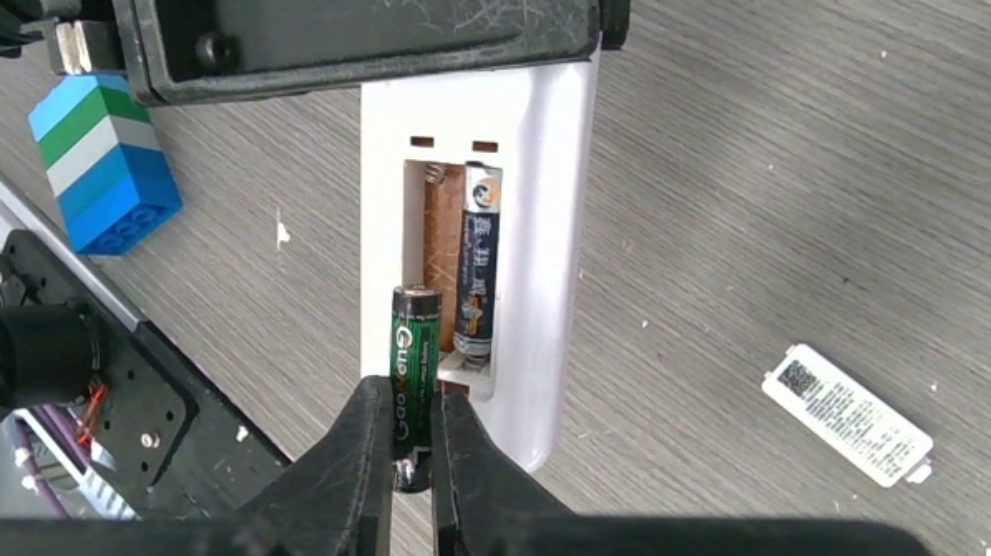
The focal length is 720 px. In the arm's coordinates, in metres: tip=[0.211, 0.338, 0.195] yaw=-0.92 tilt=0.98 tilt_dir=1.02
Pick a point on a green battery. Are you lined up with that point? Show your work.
Green battery: at (417, 302)
Where the gripper would land if lowered straight down: (623, 355)
Gap right in the image ~ 0.007 m (measured parallel to the ground, though from here the point appears left of the landing spot)
Gap up in the image ~ 0.019 m
Image right, in the arm's axes = (cos(yaw), sin(yaw)) = (cos(-0.92), sin(-0.92)) = (0.606, -0.796)
Image up, in the arm's axes = (-sin(yaw), cos(yaw)) = (0.796, 0.606)
Move = gap right * image right + gap up * image up = 0.007 * (0.606, -0.796) + 0.019 * (0.796, 0.606) = (0.019, 0.006) m
Goal = tip + move = (0.211, 0.338) + (0.019, 0.006) = (0.230, 0.344) m
Distance to move = sqrt(0.019**2 + 0.006**2) = 0.01992 m
Lined up (within 0.02 m)? 0.01992 < 0.02, so yes
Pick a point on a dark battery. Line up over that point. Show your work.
Dark battery: at (480, 178)
Where the gripper would land if lowered straight down: (623, 355)
Gap right in the image ~ 0.015 m (measured parallel to the ground, though from here the point appears left of the landing spot)
Gap up in the image ~ 0.044 m
Image right, in the arm's axes = (cos(yaw), sin(yaw)) = (cos(-0.92), sin(-0.92)) = (0.606, -0.796)
Image up, in the arm's axes = (-sin(yaw), cos(yaw)) = (0.796, 0.606)
Move = gap right * image right + gap up * image up = 0.015 * (0.606, -0.796) + 0.044 * (0.796, 0.606) = (0.044, 0.015) m
Goal = tip + move = (0.211, 0.338) + (0.044, 0.015) = (0.255, 0.353) m
Distance to move = sqrt(0.044**2 + 0.015**2) = 0.046 m
Lined up to begin with (within 0.02 m)? 0.046 >= 0.02, so no
